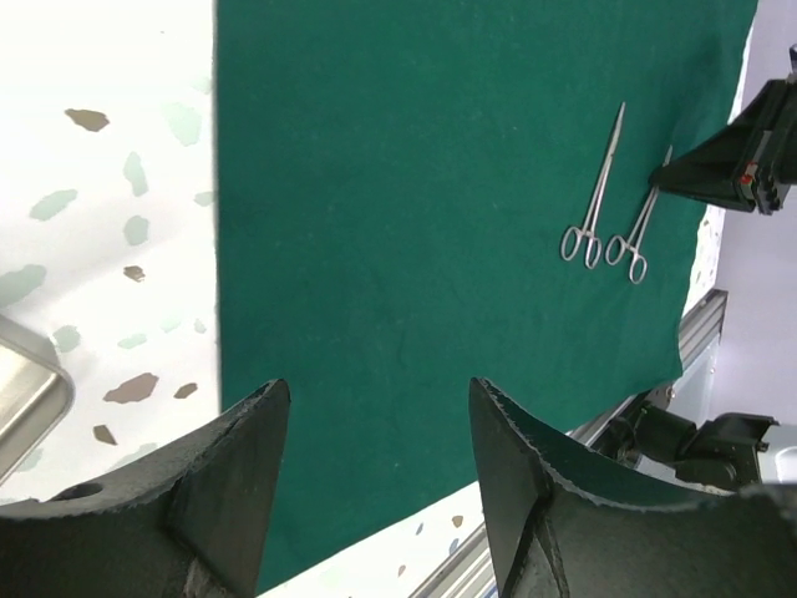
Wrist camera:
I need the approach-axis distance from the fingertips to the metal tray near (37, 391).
The metal tray near (37, 391) lies ahead of the gripper tips, along the gripper axis, by 0.7 inches.
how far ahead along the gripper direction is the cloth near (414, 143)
The forward distance from the fingertips along the gripper's pointing direction to the cloth near (414, 143) is 6.6 inches.
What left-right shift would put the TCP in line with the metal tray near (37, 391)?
The arm's lateral step to align the jaws with the metal tray near (37, 391) is 5.2 inches left.
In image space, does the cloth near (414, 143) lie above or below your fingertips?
In the picture, the cloth near (414, 143) is above the fingertips.
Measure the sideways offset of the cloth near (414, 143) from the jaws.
The off-center distance of the cloth near (414, 143) from the gripper centerline is 0.5 inches right.
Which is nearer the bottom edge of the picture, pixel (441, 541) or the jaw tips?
Pixel (441, 541) is closer to the bottom edge than the jaw tips.
